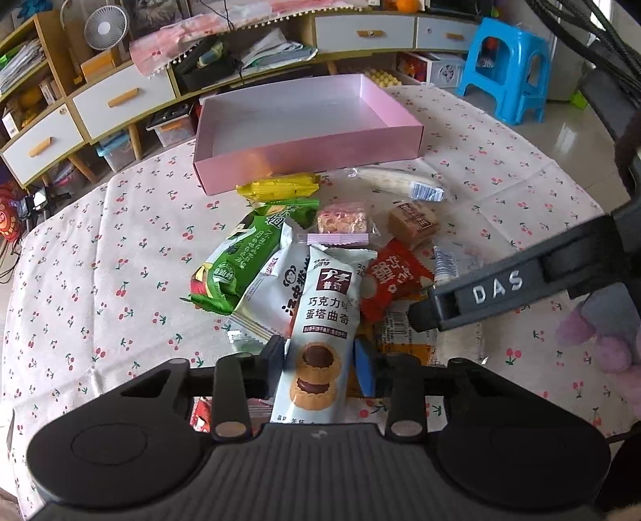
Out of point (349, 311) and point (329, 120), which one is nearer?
point (349, 311)

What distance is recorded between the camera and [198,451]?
0.050m

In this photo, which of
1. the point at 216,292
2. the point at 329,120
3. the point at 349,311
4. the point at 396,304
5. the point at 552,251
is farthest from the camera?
the point at 329,120

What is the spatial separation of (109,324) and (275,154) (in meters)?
0.227

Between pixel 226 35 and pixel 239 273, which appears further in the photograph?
pixel 226 35

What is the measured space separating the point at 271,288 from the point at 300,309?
1.04 inches

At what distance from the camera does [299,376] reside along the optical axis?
137 mm

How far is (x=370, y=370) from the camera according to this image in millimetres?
102

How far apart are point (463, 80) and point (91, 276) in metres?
1.545

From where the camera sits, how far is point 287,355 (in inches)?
5.80

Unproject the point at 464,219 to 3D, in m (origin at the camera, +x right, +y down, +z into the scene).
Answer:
(0.143, -0.052, 0.263)

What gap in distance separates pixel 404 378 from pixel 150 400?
0.073m

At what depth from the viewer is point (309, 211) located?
0.222 meters

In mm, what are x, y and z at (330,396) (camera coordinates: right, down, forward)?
(6, 58, 132)

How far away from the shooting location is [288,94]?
15.61 inches

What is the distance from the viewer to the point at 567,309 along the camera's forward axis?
0.198 m

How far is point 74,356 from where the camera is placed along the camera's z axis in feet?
0.661

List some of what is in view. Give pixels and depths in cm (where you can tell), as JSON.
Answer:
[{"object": "empty pink box", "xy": [309, 132]}, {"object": "red packet", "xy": [395, 277], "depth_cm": 20.0}, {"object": "long pale cookie packet", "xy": [323, 321], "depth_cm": 15.1}]
